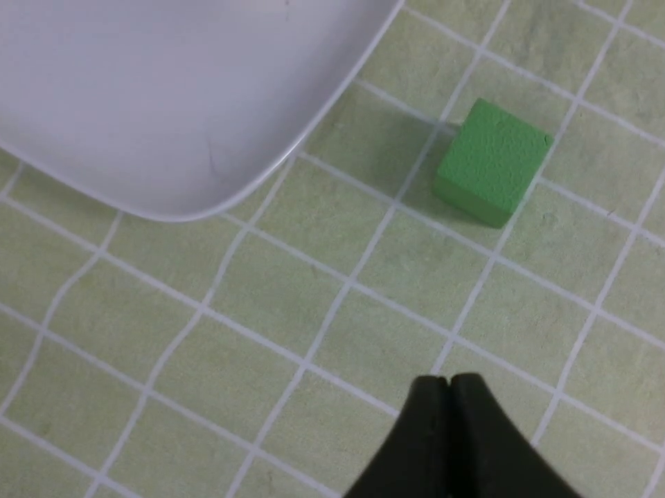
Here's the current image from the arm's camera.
A gripper closing on the green cube at (491, 161) needs an opening of about 3 cm.
Relative to the camera, the green cube at (491, 161) sits at a depth of 24 cm.
